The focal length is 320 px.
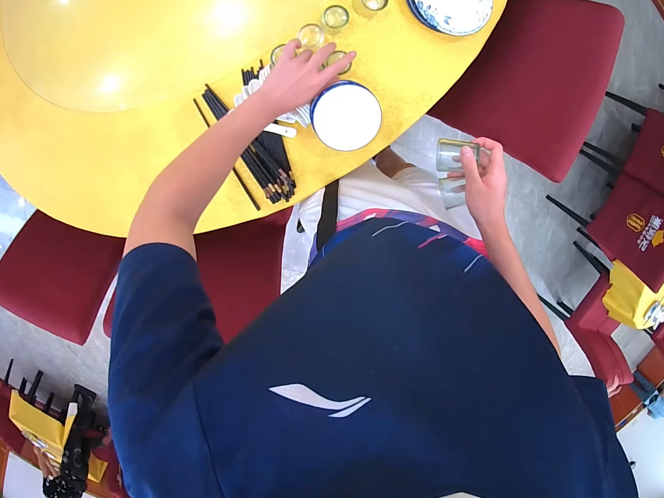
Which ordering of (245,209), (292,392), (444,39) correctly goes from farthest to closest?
(245,209) → (444,39) → (292,392)

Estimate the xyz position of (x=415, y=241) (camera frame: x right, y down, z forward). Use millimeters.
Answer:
(100, -9, 373)

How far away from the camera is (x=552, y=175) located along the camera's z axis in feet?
1.577

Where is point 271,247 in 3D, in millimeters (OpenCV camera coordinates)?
(-176, -5, 913)

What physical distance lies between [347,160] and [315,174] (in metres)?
0.071

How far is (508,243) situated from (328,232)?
0.273m

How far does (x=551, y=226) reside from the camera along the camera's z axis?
5.588 ft

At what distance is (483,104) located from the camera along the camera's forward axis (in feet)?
1.859

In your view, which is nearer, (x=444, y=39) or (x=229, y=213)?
(x=444, y=39)

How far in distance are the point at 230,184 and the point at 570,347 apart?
12.630 ft

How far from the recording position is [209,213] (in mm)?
652

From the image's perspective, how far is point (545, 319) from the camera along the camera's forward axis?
373mm

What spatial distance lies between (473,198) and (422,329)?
26.2 cm

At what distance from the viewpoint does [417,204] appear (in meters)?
0.541

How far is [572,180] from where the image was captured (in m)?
1.526

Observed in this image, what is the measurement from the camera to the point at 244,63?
1.641ft

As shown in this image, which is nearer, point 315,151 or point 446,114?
point 315,151

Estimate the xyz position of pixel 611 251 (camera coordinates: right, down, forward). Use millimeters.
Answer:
(1405, 27, 1157)

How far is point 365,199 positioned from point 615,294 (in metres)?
1.945

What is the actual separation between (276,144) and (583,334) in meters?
2.267

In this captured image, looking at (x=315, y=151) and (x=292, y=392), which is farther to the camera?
(x=315, y=151)

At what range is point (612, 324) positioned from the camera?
1.837m

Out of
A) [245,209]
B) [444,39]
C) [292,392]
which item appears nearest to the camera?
[292,392]
